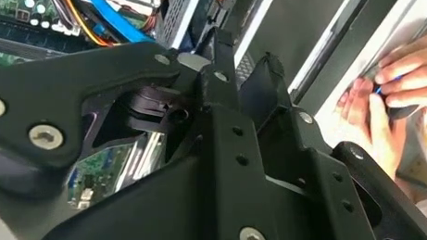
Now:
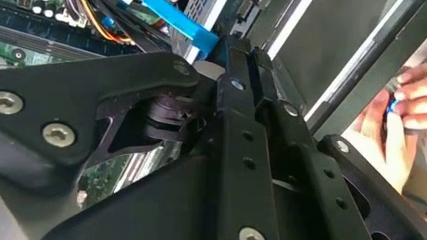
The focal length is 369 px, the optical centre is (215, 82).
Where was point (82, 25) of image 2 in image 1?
[76, 33]
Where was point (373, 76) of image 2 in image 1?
[334, 64]
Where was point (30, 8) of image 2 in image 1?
[28, 21]
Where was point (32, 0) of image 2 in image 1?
[30, 13]
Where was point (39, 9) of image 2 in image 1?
[36, 21]
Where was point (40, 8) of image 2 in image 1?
[37, 21]
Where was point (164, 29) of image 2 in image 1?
[151, 32]
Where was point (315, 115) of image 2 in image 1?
hidden
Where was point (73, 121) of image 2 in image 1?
on the gripper
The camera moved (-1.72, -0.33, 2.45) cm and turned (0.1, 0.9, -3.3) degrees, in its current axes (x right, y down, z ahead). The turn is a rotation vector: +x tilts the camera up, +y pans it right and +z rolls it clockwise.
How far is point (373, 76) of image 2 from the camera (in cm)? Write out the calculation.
Match in image 1: (334, 64)
Lens distortion: small
Corrected for the turn = (334, 64) rotated by (-0.1, -0.9, 3.3) degrees = (328, 71)
Shift in x = 328 − 373 = -45 px
Pixels from centre = 328 − 215 = 113 px
Depth = (focal length × move right − pixels from centre × move ahead) ÷ shift = (369 × (-1.72) − 113 × 2.45) ÷ (-45) = (-634.68 − 276.85) ÷ (-45) = -911.53 ÷ (-45) = 20.3 cm
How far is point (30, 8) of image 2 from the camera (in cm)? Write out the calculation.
Match in image 1: (28, 21)
Lens distortion: small
Corrected for the turn = (28, 21) rotated by (-0.1, -0.9, 3.3) degrees = (25, 10)
Shift in x = 25 − 30 = -5 px, too small to triangulate
Estimated depth ≈ 29.9 cm
